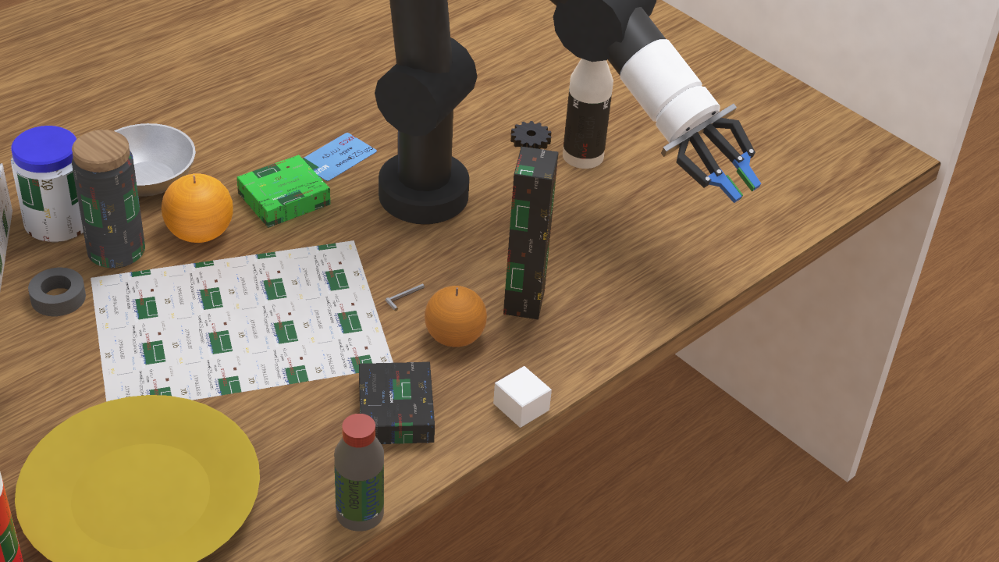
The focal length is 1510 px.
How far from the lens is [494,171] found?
6.096 ft

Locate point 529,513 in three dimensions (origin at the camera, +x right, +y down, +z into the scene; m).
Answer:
(0.045, 0.347, 2.248)

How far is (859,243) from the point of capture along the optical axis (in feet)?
6.854

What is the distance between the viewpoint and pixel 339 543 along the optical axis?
1.424 meters

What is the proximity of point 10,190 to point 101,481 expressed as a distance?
1.572 feet

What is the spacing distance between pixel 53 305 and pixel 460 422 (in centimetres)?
45.9

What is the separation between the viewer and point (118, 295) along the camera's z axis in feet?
5.441

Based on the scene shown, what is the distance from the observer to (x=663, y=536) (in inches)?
87.81

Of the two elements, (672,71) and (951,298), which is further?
(951,298)

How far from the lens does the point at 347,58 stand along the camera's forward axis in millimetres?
2023

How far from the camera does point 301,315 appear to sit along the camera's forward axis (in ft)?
5.414

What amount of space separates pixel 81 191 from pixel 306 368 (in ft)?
1.014

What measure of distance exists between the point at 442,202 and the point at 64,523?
1.896 ft

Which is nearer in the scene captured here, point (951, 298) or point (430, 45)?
point (430, 45)

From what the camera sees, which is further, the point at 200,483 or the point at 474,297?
the point at 474,297

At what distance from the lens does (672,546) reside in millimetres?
2217

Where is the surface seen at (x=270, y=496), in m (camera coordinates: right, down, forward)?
(-0.222, 0.209, 1.462)

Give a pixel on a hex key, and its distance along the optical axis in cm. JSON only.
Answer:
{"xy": [402, 295], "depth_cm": 167.8}
